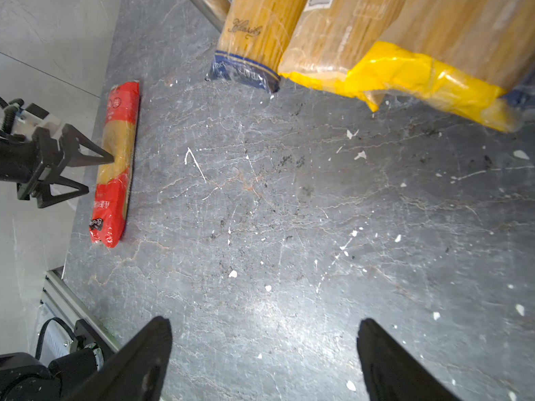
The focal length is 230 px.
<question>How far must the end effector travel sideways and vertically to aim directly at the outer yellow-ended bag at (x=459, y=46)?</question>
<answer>9.7 centimeters to the right and 9.9 centimeters up</answer>
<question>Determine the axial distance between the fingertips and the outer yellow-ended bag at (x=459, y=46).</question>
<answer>6.7 centimeters</answer>
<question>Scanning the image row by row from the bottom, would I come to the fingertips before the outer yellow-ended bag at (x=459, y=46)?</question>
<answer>yes</answer>
